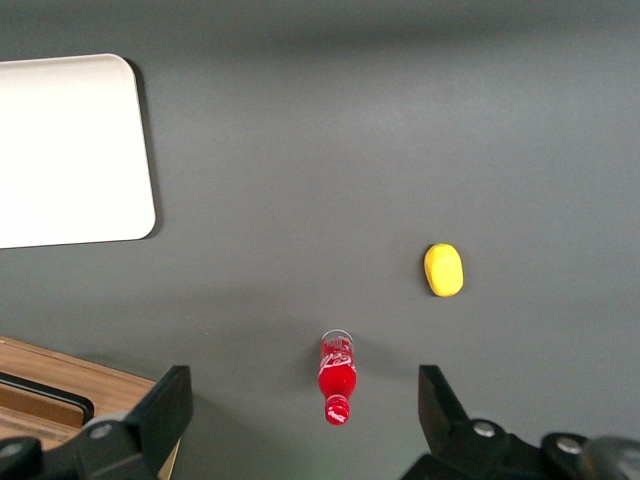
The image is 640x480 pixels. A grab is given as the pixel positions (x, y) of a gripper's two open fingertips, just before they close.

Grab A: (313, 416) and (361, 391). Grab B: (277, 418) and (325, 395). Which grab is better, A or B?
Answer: A

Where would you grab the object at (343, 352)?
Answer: [[312, 410], [357, 388]]

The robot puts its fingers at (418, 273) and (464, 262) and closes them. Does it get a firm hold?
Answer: Yes

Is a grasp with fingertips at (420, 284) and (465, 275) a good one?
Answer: Yes

